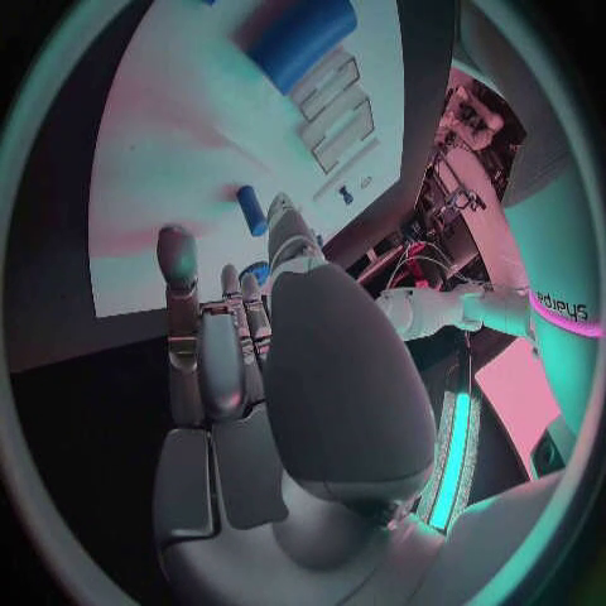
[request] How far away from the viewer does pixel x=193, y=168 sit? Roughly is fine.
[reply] Around 10 centimetres
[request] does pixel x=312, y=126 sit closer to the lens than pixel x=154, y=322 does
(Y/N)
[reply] Y
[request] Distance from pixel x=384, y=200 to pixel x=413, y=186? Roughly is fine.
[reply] Around 13 centimetres
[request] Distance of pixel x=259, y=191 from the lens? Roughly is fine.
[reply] Around 16 centimetres
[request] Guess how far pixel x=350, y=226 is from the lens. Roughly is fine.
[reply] Around 37 centimetres
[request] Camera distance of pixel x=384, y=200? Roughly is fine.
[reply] Around 34 centimetres
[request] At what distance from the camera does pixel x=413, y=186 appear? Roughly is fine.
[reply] Around 36 centimetres
